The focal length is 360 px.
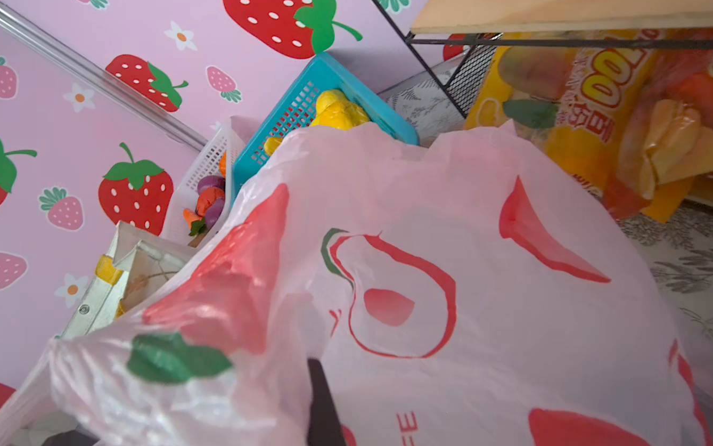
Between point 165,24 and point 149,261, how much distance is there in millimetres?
443

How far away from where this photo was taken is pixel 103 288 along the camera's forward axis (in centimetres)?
47.4

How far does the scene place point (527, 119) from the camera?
29.1cm

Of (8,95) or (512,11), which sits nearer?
(512,11)

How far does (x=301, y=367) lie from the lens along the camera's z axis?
9.1 cm

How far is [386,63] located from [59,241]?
717 millimetres

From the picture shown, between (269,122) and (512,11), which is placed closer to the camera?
(512,11)

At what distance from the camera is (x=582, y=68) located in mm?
252

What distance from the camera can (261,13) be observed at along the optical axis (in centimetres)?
52.5

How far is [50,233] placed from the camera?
0.646m

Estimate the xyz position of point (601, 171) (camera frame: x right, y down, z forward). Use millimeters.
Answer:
(146, -31, 239)

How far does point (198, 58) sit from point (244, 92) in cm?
10.8

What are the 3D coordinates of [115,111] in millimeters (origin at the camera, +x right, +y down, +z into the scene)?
(-571, -246, 750)

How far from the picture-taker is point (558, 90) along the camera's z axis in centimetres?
26.7

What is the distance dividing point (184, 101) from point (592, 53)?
0.773 meters

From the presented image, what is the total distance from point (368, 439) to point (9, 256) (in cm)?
81.7

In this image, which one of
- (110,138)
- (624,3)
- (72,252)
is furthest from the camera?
(110,138)

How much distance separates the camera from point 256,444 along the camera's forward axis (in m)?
0.072

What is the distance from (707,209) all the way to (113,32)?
33.61 inches

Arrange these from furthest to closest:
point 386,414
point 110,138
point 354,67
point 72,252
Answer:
point 110,138
point 72,252
point 354,67
point 386,414

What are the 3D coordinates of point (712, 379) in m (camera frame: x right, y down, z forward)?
(0.196, 0.079, 0.245)

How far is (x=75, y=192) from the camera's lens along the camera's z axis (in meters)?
0.683

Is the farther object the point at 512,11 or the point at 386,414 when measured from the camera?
the point at 512,11
